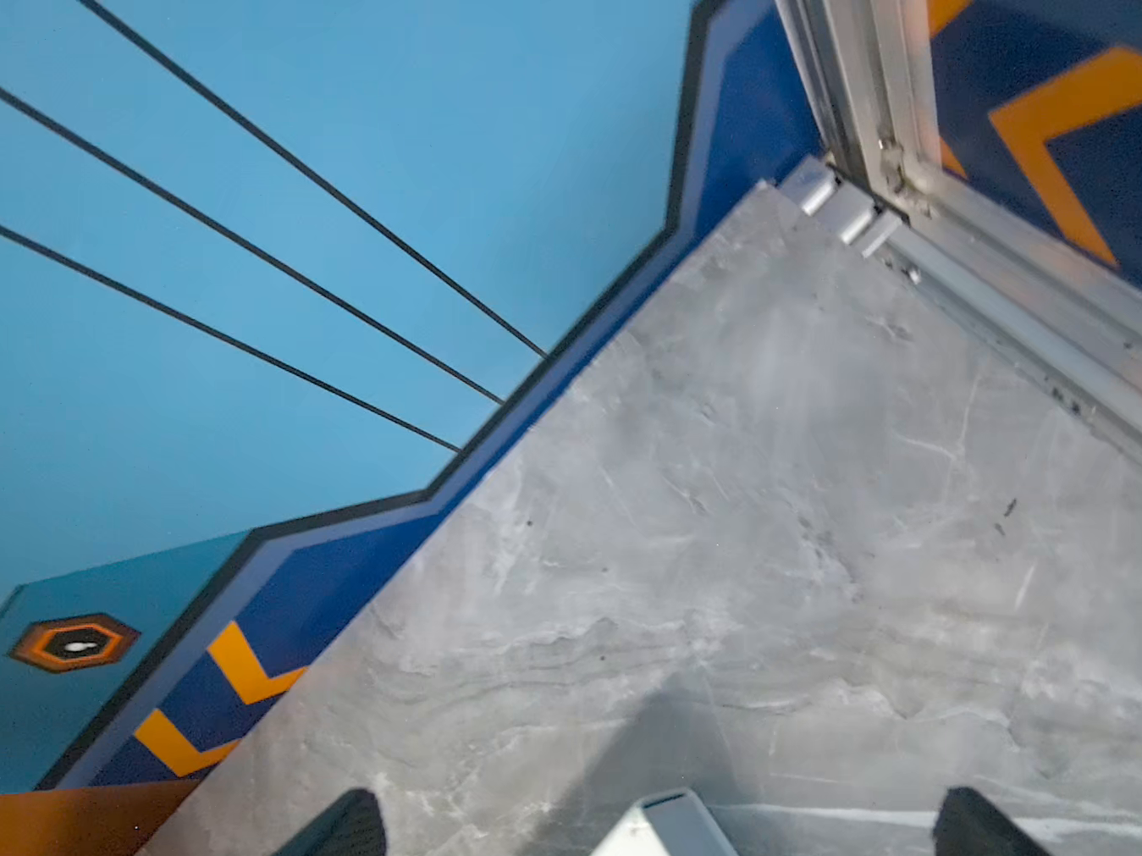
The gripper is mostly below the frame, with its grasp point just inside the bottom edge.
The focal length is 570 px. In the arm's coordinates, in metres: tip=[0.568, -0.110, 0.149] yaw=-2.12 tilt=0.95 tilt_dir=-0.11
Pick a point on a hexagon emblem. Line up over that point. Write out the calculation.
Hexagon emblem: at (91, 640)
Where the gripper would land: (838, 768)
Gap right in the image ≈ -0.351 m
Gap up in the image ≈ 0.052 m
Image right, in the arm's axes = (cos(yaw), sin(yaw)) = (cos(-2.12), sin(-2.12)) = (-0.522, -0.853)
Image up, in the arm's axes = (-sin(yaw), cos(yaw)) = (0.853, -0.522)
Move = gap right × image right + gap up × image up = -0.351 × (-0.522, -0.853) + 0.052 × (0.853, -0.522) = (0.228, 0.272) m
New position = tip + move = (0.568, -0.110) + (0.228, 0.272) = (0.796, 0.162) m
Distance to move = √(0.228² + 0.272²) = 0.355 m
Lined up before the move (within 0.02 m)? 0.355 ≥ 0.02, so no
